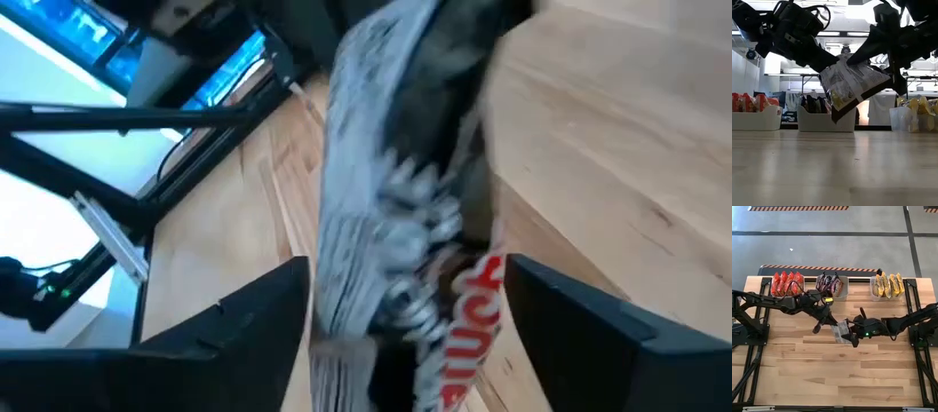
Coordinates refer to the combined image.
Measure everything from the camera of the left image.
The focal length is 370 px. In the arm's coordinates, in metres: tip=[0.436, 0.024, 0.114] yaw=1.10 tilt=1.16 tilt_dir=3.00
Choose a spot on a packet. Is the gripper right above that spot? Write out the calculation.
Packet: at (384, 218)
Going straight down, the gripper lands at: (407, 270)
Error right in the picture ~ 0.015 m (as if seen from straight overhead; perspective puts the point's pixel left of the landing spot)
Error up in the picture ~ -0.009 m (as if seen from straight overhead; perspective puts the point's pixel above the landing spot)
Picture right, in the arm's axes = (cos(yaw), sin(yaw)) = (cos(1.10), sin(1.10)) = (0.454, 0.891)
Picture up, in the arm's axes = (-sin(yaw), cos(yaw)) = (-0.891, 0.454)
Move = error right * picture right + error up * picture up = 0.015 * (0.454, 0.891) + (-0.009) * (-0.891, 0.454) = (0.015, 0.009) m
New position = tip + move = (0.436, 0.024) + (0.015, 0.009) = (0.451, 0.033) m
Length of the move = sqrt(0.015**2 + 0.009**2) = 0.017 m
Lined up (within 0.02 m)? 0.017 < 0.02, so yes
